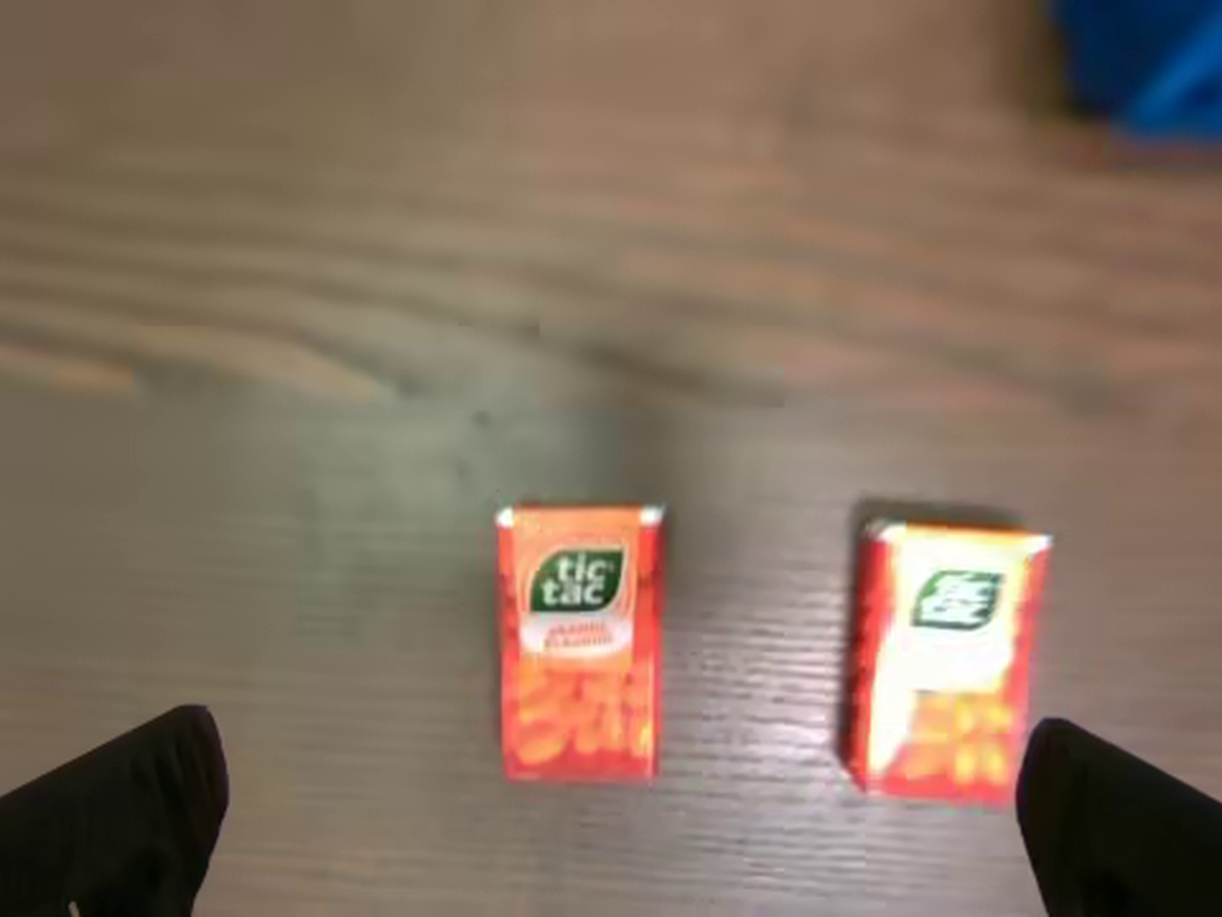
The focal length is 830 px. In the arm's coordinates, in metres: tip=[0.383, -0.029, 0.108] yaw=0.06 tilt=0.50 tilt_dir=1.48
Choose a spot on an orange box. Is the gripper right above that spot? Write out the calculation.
Orange box: at (579, 551)
Spot straight below the gripper: (597, 629)
Gap right in the image ≈ -0.005 m
Gap up in the image ≈ 0.018 m
Image right, in the arm's axes = (cos(yaw), sin(yaw)) = (cos(0.06), sin(0.06)) = (0.998, 0.060)
Image up, in the arm's axes = (-sin(yaw), cos(yaw)) = (-0.060, 0.998)
Move = gap right × image right + gap up × image up = -0.005 × (0.998, 0.060) + 0.018 × (-0.060, 0.998) = (-0.006, 0.018) m
Goal = tip + move = (0.383, -0.029) + (-0.006, 0.018) = (0.377, -0.011) m
Length of the move = √((-0.006)² + 0.018²) = 0.019 m
Lined up (within 0.02 m)? 0.019 < 0.02, so yes
